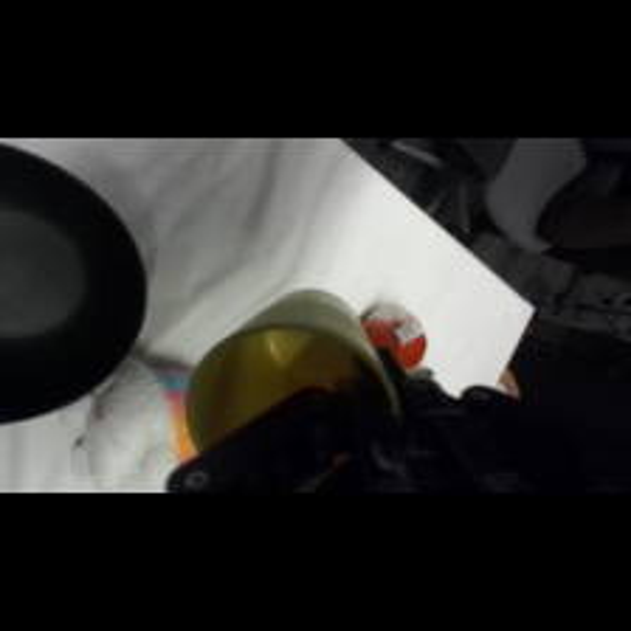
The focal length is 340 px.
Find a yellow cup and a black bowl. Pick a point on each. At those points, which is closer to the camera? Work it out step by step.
Yellow cup: pixel (229, 387), depth ≈ 15.2 cm
Black bowl: pixel (74, 285), depth ≈ 27.0 cm
Depths: 15.2 < 27.0
Closer: yellow cup
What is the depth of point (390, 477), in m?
0.074
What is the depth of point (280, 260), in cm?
35.7
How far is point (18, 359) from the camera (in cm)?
25.2
